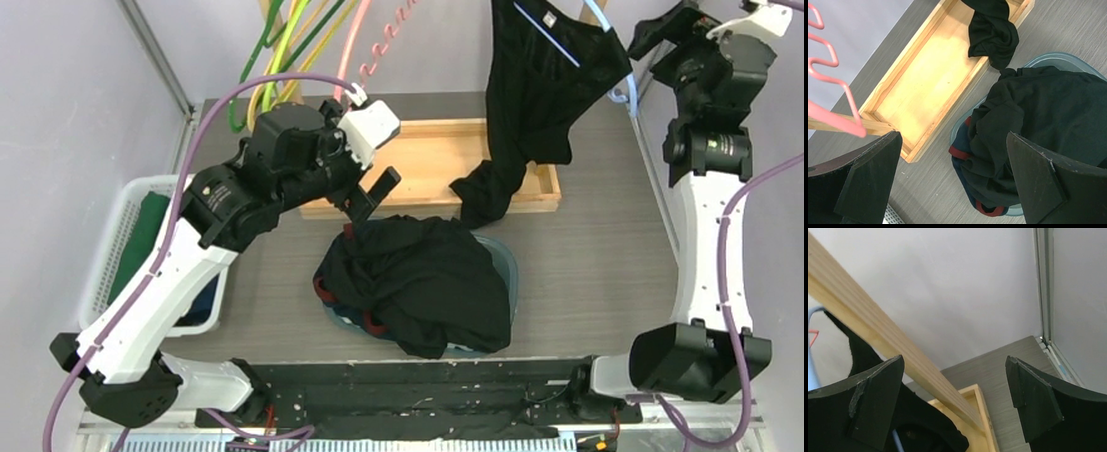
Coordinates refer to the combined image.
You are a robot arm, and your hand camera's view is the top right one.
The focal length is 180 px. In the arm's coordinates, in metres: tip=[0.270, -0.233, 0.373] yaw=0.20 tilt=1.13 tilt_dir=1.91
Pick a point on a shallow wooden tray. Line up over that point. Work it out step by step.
Shallow wooden tray: pixel (934, 74)
Where the gripper would land: (983, 146)
Error right in the picture ≈ -0.163 m
Error up in the picture ≈ 0.226 m
Picture right, in the arm's axes = (cos(yaw), sin(yaw)) = (cos(0.20), sin(0.20)) = (0.980, 0.199)
Picture up, in the arm's axes = (-sin(yaw), cos(yaw)) = (-0.199, 0.980)
Move = error right × picture right + error up × picture up = -0.163 × (0.980, 0.199) + 0.226 × (-0.199, 0.980) = (-0.205, 0.189) m
Goal = tip + move = (0.270, -0.233) + (-0.205, 0.189) = (0.065, -0.044) m
Length of the move = √((-0.205)² + 0.189²) = 0.279 m
Lined up already (within 0.02 m)? 0.279 ≥ 0.02, so no
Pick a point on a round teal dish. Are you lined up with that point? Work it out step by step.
Round teal dish: pixel (1063, 58)
Where the gripper would land: (983, 146)
Error right in the picture ≈ 0.172 m
Error up in the picture ≈ 0.192 m
Picture right, in the arm's axes = (cos(yaw), sin(yaw)) = (cos(0.20), sin(0.20)) = (0.980, 0.199)
Picture up, in the arm's axes = (-sin(yaw), cos(yaw)) = (-0.199, 0.980)
Move = error right × picture right + error up × picture up = 0.172 × (0.980, 0.199) + 0.192 × (-0.199, 0.980) = (0.130, 0.222) m
Goal = tip + move = (0.270, -0.233) + (0.130, 0.222) = (0.400, -0.011) m
Length of the move = √(0.130² + 0.222²) = 0.257 m
Lined up (within 0.02 m)? 0.257 ≥ 0.02, so no
